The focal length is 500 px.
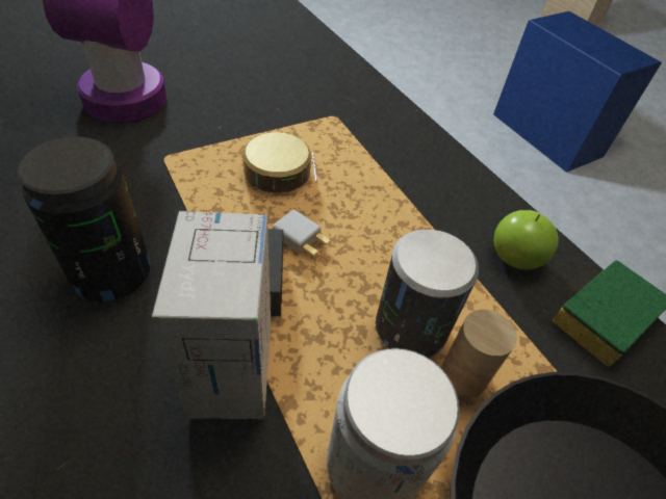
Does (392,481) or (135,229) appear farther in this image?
(135,229)

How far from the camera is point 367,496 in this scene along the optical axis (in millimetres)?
349

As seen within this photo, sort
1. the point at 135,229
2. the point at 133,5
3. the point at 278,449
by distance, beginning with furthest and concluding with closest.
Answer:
the point at 133,5 → the point at 135,229 → the point at 278,449

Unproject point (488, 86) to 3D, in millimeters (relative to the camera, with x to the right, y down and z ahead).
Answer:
(823, -862, 2631)

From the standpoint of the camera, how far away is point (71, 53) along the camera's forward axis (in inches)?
31.32

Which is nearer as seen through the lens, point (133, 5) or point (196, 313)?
point (196, 313)

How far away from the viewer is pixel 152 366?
0.456 metres

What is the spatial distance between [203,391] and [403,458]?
0.557 feet

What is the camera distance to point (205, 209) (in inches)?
23.18

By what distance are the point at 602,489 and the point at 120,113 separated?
689mm

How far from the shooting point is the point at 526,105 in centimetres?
226.3

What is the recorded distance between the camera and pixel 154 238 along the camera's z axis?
0.557 metres

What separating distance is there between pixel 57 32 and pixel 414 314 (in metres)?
0.558

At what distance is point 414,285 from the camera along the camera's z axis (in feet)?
1.318

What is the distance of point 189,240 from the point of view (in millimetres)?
347

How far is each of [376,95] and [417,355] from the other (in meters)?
0.549

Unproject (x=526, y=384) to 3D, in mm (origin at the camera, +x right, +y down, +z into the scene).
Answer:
(165, 115, 425)

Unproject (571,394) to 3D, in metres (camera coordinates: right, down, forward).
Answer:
(0.210, 0.128, 0.437)

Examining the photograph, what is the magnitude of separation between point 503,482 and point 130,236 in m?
0.389

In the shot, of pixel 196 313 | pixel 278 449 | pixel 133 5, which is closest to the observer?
pixel 196 313

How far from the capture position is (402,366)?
0.330 meters

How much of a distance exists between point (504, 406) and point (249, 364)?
0.727 ft
